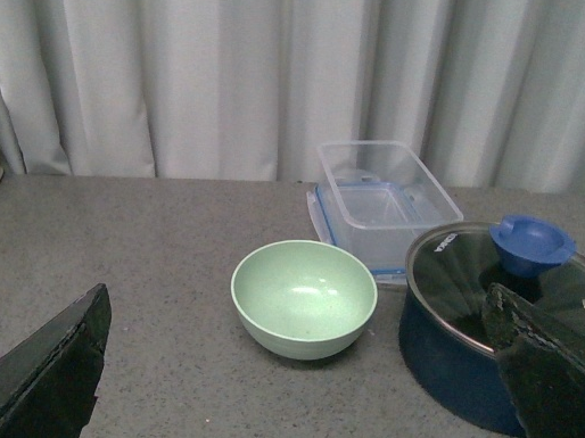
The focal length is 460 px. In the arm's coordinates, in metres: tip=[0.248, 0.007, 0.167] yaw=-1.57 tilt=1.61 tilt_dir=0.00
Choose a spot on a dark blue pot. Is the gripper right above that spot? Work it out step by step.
Dark blue pot: pixel (450, 357)
Going straight down, the gripper lands: below the image
Offset right in the image ~ 0.139 m
Offset up in the image ~ 0.170 m
Image right, in the arm's axes = (cos(yaw), sin(yaw)) = (cos(-1.57), sin(-1.57)) = (0.001, -1.000)
Image up, in the arm's axes = (-sin(yaw), cos(yaw)) = (1.000, 0.001)
Move = offset right * image right + offset up * image up = 0.139 * (0.001, -1.000) + 0.170 * (1.000, 0.001) = (0.170, -0.139) m
Target = tip + move = (0.248, 0.007) + (0.170, -0.139) = (0.418, -0.132) m
Length of the move = sqrt(0.170**2 + (-0.139)**2) = 0.220 m
Lined up (within 0.02 m)? 0.220 >= 0.02, so no
